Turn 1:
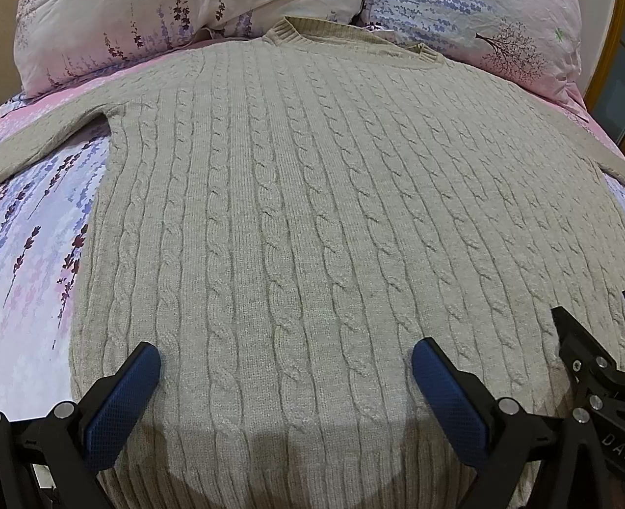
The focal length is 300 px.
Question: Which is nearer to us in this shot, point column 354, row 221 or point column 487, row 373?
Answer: point column 487, row 373

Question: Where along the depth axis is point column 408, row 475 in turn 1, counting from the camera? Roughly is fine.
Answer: 86 millimetres

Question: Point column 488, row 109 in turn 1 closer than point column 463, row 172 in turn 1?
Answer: no

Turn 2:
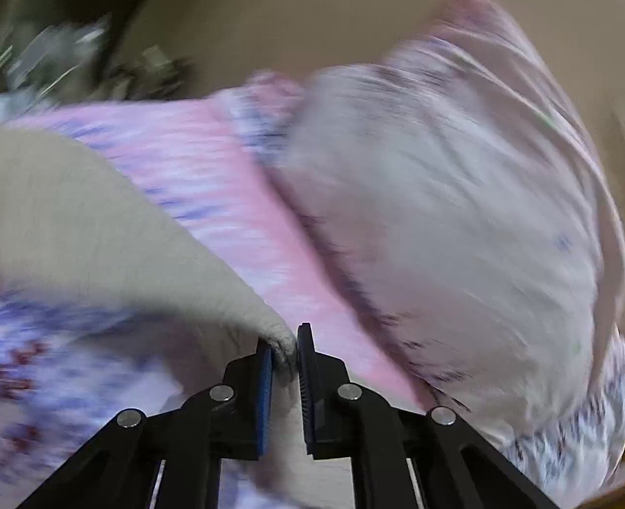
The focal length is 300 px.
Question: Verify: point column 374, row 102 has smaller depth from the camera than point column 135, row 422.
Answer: no

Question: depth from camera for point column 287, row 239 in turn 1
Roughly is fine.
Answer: 136 millimetres

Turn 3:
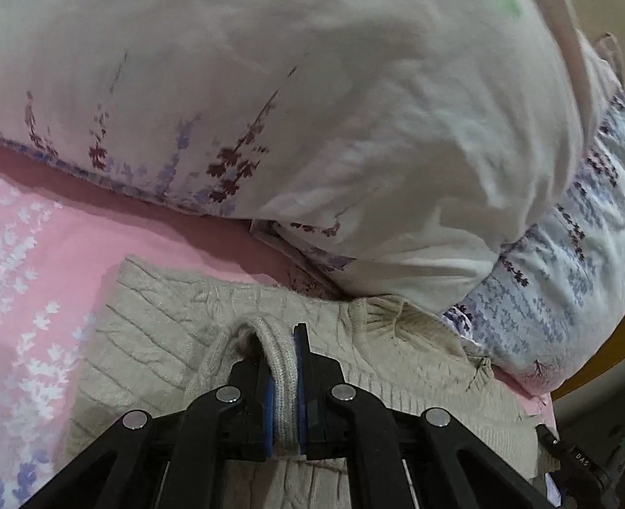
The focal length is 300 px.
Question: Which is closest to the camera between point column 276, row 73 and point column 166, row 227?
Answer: point column 276, row 73

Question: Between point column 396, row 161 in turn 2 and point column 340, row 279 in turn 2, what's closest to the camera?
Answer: point column 396, row 161 in turn 2

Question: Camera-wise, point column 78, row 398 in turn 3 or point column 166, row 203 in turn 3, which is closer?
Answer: point column 78, row 398 in turn 3

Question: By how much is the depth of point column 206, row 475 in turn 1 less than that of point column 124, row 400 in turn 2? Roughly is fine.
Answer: 41 millimetres

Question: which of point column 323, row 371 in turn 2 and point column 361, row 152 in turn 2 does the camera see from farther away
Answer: point column 361, row 152 in turn 2

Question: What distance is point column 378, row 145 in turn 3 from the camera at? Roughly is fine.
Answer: 109 millimetres

